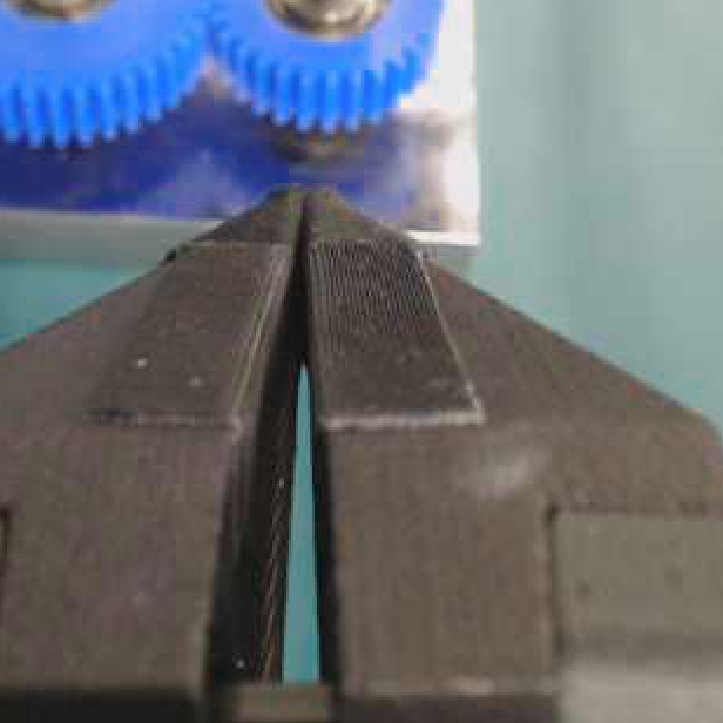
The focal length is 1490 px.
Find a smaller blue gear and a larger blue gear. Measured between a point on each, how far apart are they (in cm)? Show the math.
Smaller blue gear: at (308, 71), depth: about 37.0 cm
Larger blue gear: at (26, 78), depth: about 36.3 cm
Offset in the image plane: about 6.8 cm
Depth offset = 37.0 - 36.3 = 0.7 cm
Total distance = sqrt(offset in the image plane^2 + depth offset^2) = sqrt(6.8^2 + 0.7^2) = 6.8 cm
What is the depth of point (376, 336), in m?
0.124
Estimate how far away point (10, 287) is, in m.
0.405
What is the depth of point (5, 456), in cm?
10.7
